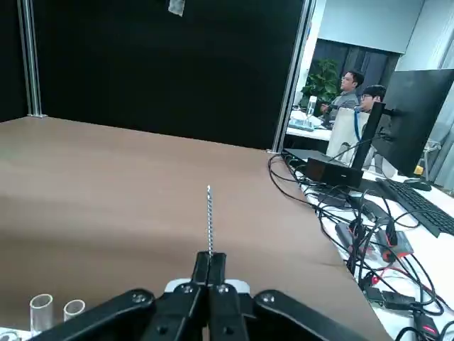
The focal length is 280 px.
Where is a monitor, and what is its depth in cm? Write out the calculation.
Pixel: (416, 94)
Opposite edges: (387, 159), (426, 70)
Apparent size = √((426 - 387)² + (159 - 70)²) = 97 px
Physical size ≈ 30.0 cm
Distance = focal length × physical size / apparent size = 280 × 30.0 / 97 = 86.6 cm
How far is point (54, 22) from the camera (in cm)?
115.8
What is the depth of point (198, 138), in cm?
132.2
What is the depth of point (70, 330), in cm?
8.6
